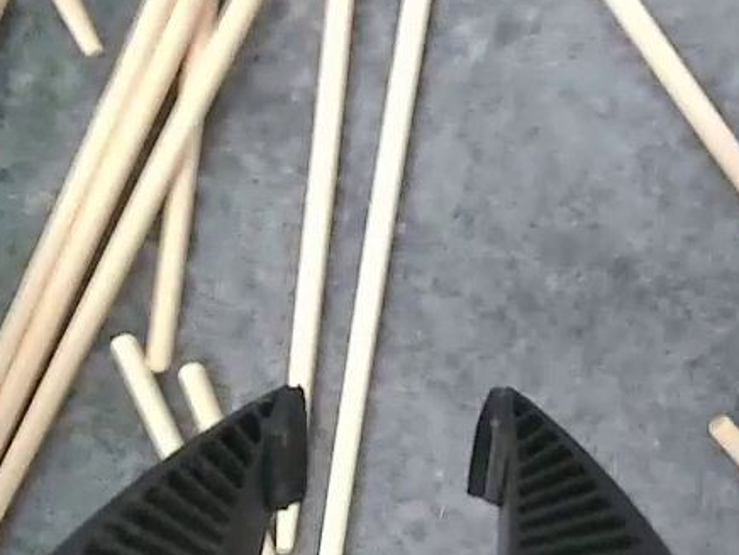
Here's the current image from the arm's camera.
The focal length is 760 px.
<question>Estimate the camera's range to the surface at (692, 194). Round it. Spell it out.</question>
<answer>eighteen centimetres</answer>
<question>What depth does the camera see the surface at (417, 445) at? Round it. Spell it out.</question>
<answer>nineteen centimetres</answer>
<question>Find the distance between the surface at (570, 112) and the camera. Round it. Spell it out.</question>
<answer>eighteen centimetres</answer>
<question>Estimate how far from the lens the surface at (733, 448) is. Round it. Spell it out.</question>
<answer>nineteen centimetres</answer>
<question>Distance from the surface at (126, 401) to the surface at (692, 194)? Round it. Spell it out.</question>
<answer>fourteen centimetres</answer>
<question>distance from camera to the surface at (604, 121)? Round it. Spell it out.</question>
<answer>eighteen centimetres</answer>
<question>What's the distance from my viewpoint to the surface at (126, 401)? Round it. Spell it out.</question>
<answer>nineteen centimetres</answer>
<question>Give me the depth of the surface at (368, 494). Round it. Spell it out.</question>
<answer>nineteen centimetres</answer>
